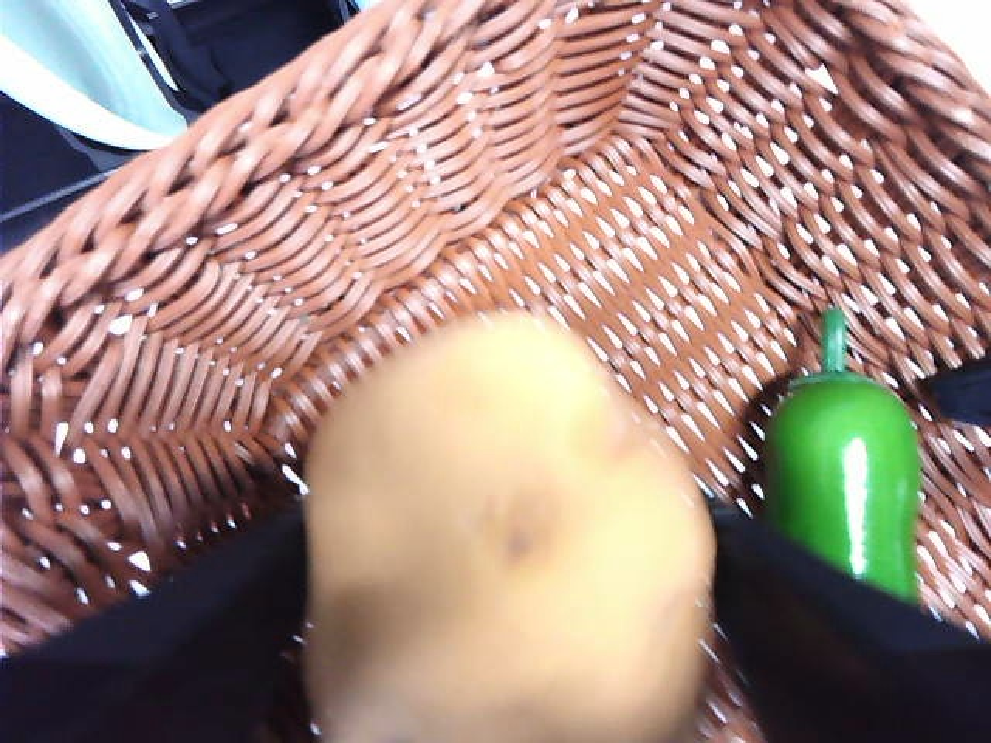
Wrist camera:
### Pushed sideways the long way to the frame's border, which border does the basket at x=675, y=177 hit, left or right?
Left

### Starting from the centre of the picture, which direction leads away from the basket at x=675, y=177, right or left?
Left

